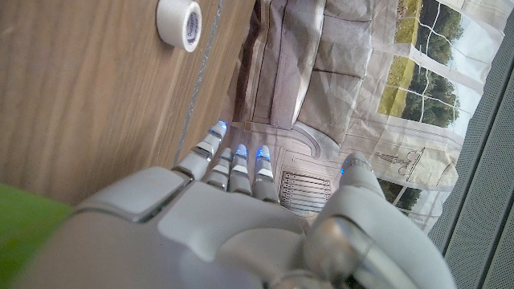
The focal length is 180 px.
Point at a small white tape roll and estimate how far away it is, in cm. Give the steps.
Pixel: (179, 14)
Endpoints: (157, 26), (201, 26)
Apparent span = 201 - 157 = 44 px
Physical span ≈ 4.2 cm
Depth = focal length * physical span / apparent span = 180 * 4.2 / 44 = 17.2 cm
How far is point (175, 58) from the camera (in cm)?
21.1
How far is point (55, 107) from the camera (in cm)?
10.4
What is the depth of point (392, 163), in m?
0.571
